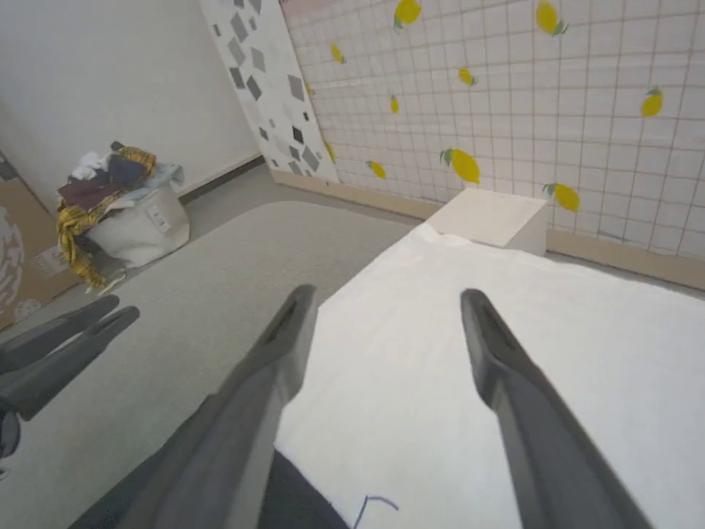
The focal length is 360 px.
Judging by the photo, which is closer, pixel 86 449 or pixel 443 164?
pixel 86 449

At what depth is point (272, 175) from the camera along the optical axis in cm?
183.8

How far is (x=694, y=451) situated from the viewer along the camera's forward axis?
171 mm

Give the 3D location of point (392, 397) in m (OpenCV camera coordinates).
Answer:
(0.028, 0.092, 0.250)

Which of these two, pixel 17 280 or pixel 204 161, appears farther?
pixel 204 161

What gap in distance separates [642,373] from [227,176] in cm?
199.7

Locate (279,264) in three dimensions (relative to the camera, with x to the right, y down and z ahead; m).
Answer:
(-0.089, 0.001, 0.451)

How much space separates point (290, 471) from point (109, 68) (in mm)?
1834

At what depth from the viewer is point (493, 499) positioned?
0.18 metres

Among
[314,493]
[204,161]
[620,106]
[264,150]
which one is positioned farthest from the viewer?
[204,161]

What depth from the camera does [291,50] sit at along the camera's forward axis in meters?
1.09

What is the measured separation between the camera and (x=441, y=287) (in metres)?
0.33

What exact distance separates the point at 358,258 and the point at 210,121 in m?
1.70

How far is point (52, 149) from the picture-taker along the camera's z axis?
1.47 m

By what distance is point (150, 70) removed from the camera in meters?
1.57

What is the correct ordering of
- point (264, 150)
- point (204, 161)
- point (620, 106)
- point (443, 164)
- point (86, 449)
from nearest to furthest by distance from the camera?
point (86, 449) → point (620, 106) → point (443, 164) → point (264, 150) → point (204, 161)

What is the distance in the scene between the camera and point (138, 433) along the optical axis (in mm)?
304

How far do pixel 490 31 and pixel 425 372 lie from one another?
0.68m

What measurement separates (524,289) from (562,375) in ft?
0.30

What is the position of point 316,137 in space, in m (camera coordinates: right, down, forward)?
(-0.121, -0.438, 1.257)

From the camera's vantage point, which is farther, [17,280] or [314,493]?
[17,280]

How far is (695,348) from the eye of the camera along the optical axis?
0.707 feet

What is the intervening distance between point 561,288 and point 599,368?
0.271 ft
